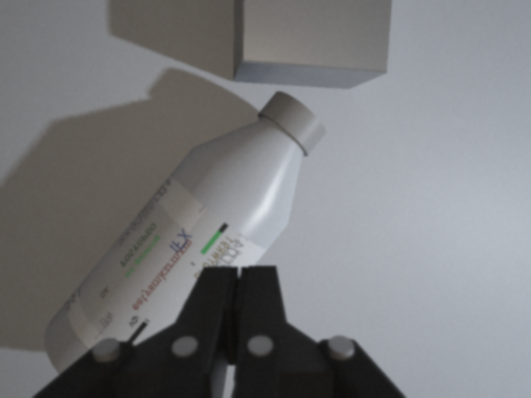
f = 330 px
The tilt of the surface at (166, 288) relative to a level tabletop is 2°.
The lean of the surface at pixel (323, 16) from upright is 90°.
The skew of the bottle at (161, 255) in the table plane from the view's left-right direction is 50°.
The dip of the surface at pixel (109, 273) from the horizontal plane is 51°.
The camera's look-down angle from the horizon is 77°.
